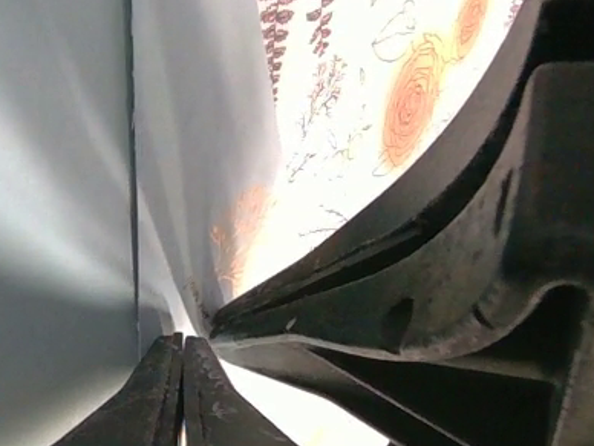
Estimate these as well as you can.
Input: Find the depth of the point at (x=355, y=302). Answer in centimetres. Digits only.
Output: 11.1
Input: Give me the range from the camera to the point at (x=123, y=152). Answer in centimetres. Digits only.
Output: 11.1
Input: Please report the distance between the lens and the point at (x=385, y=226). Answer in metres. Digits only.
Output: 0.112
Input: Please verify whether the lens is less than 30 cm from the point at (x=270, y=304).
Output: Yes
